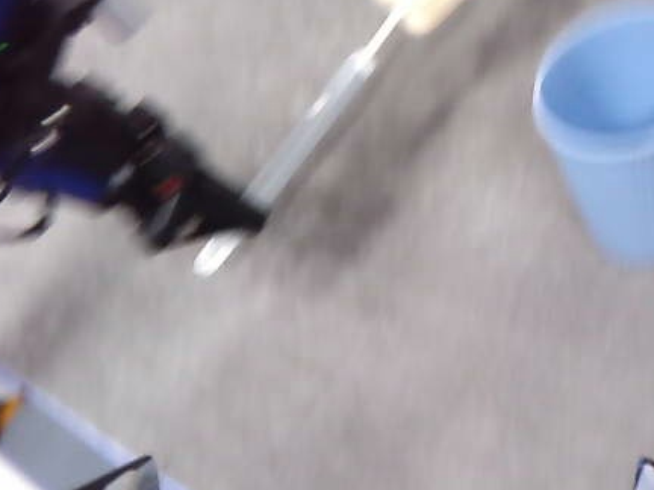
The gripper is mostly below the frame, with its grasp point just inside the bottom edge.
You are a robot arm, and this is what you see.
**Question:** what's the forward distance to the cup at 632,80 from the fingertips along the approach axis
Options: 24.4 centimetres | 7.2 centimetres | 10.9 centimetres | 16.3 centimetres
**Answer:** 24.4 centimetres

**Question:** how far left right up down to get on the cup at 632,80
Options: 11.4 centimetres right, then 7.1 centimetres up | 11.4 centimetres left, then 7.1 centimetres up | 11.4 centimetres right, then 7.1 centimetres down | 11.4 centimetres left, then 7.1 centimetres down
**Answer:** 11.4 centimetres right, then 7.1 centimetres up

